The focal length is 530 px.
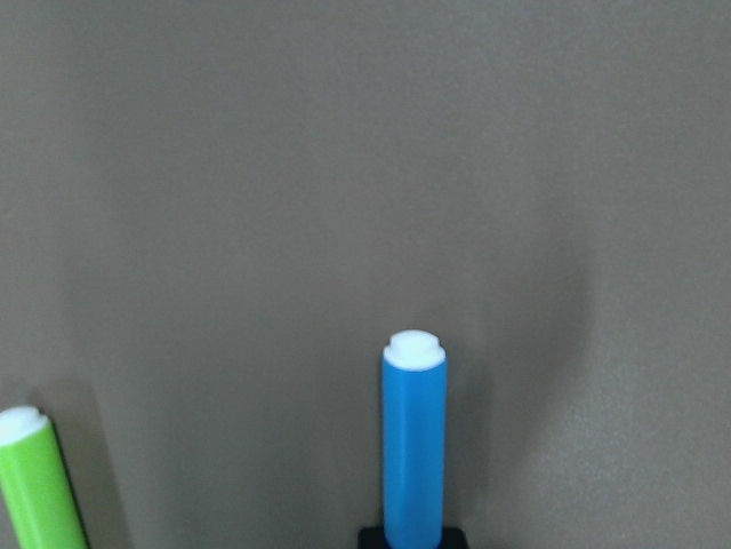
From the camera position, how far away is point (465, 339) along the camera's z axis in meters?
0.133

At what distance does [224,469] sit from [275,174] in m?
0.083

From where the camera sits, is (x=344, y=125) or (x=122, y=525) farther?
(x=122, y=525)

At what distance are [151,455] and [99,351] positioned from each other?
3.3cm

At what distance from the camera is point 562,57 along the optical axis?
11.7 centimetres

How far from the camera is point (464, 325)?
13.3cm

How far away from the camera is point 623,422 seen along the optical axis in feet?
0.443

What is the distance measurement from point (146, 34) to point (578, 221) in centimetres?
11.1

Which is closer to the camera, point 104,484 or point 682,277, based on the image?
point 682,277

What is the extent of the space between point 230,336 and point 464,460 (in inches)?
2.77

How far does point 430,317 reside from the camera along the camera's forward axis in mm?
133

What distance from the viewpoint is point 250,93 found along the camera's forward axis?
124 millimetres

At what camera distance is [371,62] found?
0.121 meters

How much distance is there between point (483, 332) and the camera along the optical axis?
13.3cm

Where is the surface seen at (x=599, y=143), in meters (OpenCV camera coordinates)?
(0.053, -0.030, 0.121)

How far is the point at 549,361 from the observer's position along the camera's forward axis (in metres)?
0.133

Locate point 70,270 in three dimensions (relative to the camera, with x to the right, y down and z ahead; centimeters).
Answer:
(-7.7, -0.1, 13.8)

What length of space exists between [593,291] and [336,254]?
0.063m

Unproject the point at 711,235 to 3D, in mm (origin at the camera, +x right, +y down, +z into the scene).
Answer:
(81, -9, 123)
